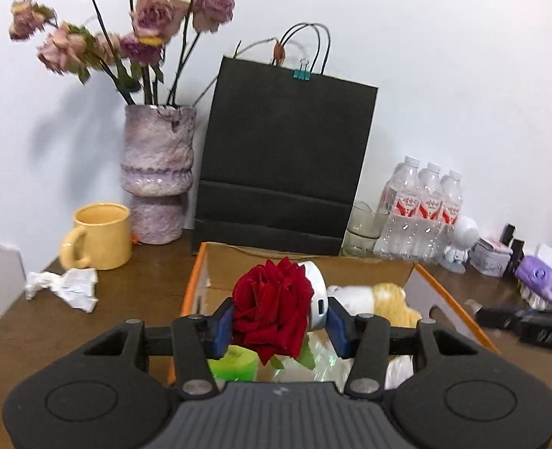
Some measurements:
Prompt: How far off is the surface at column 83, row 144 from the open cardboard box at column 447, row 295?
Response: Estimated: 73.7 centimeters.

Prompt: Using depth, how far is the black paper bag at column 283, row 161 from the yellow mug at column 100, row 241?
Response: Roughly 30.6 centimeters.

Prompt: How much distance separates the camera from the open cardboard box at column 447, row 295?
Response: Estimated at 33.6 centimeters.

Prompt: How far is the black paper bag at column 283, row 161 from where the picture was taken?
Response: That's 44.1 centimeters.

Prompt: What's the distance from my viewpoint to the yellow mug at column 100, row 241?
Response: The depth is 36.0 centimeters.

